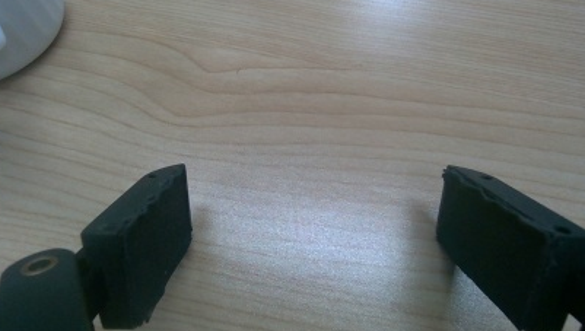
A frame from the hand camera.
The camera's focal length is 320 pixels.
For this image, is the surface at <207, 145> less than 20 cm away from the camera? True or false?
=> True
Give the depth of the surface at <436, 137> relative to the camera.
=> Around 12.7 cm.
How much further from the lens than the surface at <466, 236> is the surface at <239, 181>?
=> The surface at <239, 181> is 3.4 cm farther back.
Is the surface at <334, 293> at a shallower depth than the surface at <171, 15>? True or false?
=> True
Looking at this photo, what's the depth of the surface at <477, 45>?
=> Roughly 15.0 cm from the viewpoint.
